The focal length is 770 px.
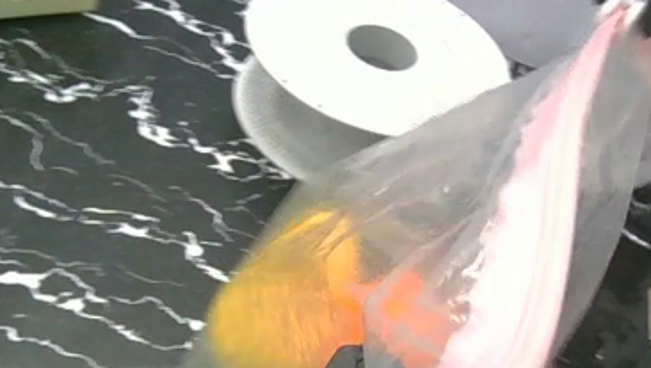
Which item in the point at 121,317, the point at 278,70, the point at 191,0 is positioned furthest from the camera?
the point at 191,0

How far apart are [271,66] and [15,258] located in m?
0.20

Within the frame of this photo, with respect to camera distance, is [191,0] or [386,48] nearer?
[386,48]

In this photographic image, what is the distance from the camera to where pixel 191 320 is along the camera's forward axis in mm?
451

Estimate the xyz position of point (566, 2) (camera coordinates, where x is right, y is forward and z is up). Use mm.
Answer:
(231, 743, 172)

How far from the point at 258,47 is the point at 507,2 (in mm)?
322

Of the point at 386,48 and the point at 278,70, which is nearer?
the point at 278,70

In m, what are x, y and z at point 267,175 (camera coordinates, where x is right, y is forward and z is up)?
(-0.040, 0.552, 0.005)

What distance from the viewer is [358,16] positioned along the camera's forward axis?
23.59 inches

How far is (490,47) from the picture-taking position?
1.984ft

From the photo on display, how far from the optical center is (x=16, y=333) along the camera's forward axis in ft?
1.39

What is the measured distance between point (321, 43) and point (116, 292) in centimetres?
22.8

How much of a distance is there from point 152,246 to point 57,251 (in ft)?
0.18

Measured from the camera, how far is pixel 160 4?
0.67m

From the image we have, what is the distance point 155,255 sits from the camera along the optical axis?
480 millimetres

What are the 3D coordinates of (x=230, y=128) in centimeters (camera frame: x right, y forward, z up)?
(-6.8, 57.6, 3.9)

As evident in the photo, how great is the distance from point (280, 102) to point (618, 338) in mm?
295

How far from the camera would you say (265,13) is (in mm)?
570

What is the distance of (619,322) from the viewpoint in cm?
50.9

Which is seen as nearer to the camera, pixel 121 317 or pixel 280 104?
pixel 121 317

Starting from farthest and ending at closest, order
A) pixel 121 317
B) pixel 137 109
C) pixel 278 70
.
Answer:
pixel 137 109, pixel 278 70, pixel 121 317

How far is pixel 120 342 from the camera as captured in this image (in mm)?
432
